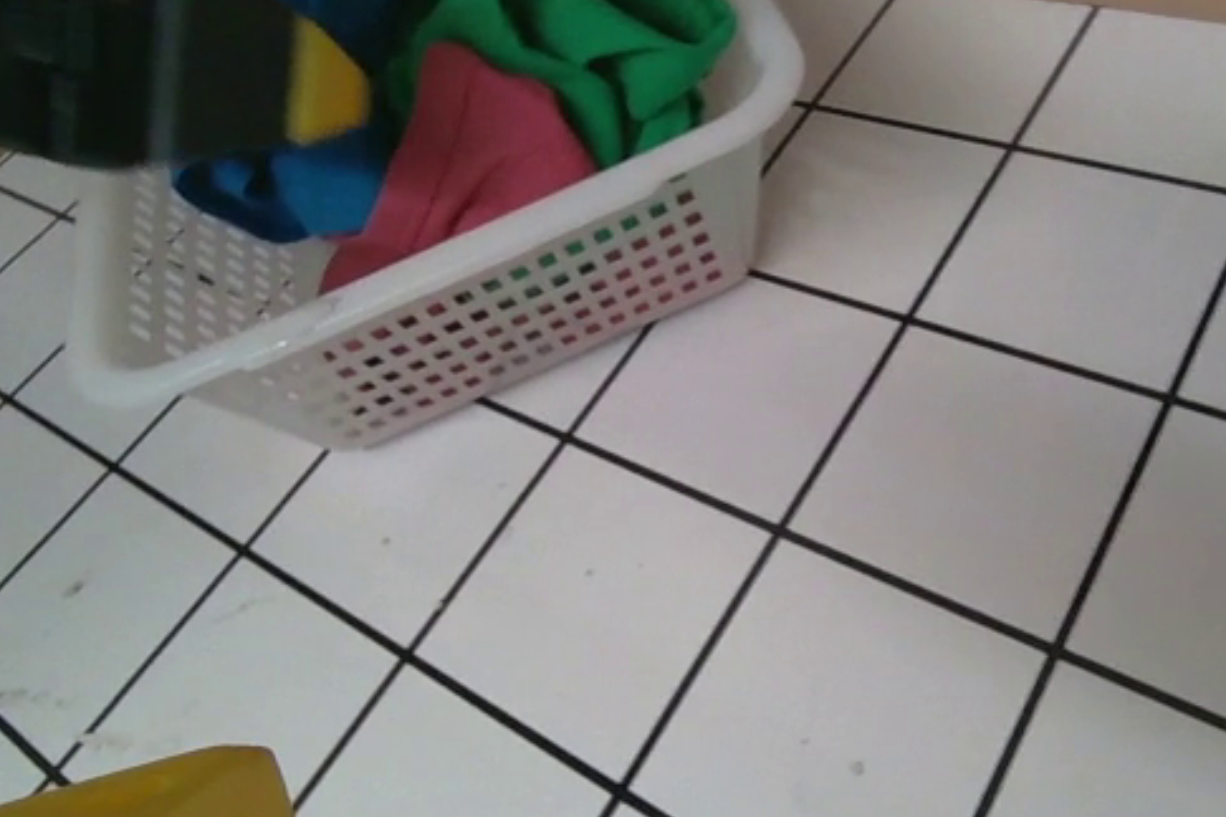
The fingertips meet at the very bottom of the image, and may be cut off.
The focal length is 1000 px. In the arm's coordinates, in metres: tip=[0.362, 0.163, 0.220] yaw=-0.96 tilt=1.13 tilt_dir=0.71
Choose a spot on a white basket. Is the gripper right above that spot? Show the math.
White basket: pixel (190, 309)
Where the gripper would land: below the image
Gap right in the image ≈ -0.251 m
Gap up in the image ≈ 0.237 m
Image right, in the arm's axes = (cos(yaw), sin(yaw)) = (cos(-0.96), sin(-0.96)) = (0.574, -0.819)
Image up, in the arm's axes = (-sin(yaw), cos(yaw)) = (0.819, 0.574)
Move = gap right · image right + gap up · image up = -0.251 · (0.574, -0.819) + 0.237 · (0.819, 0.574) = (0.050, 0.342) m
Target = tip + move = (0.362, 0.163) + (0.050, 0.342) = (0.412, 0.505) m
Length of the move = √(0.050² + 0.342²) = 0.346 m
Lined up (within 0.02 m)? 0.346 ≥ 0.02, so no
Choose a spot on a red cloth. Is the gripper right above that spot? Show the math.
Red cloth: pixel (489, 145)
Where the gripper would land: below the image
Gap right in the image ≈ -0.119 m
Gap up in the image ≈ 0.262 m
Image right, in the arm's axes = (cos(yaw), sin(yaw)) = (cos(-0.96), sin(-0.96)) = (0.574, -0.819)
Image up, in the arm's axes = (-sin(yaw), cos(yaw)) = (0.819, 0.574)
Move = gap right · image right + gap up · image up = -0.119 · (0.574, -0.819) + 0.262 · (0.819, 0.574) = (0.146, 0.248) m
Target = tip + move = (0.362, 0.163) + (0.146, 0.248) = (0.508, 0.411) m
Length of the move = √(0.146² + 0.248²) = 0.288 m
Lined up (within 0.02 m)? 0.288 ≥ 0.02, so no
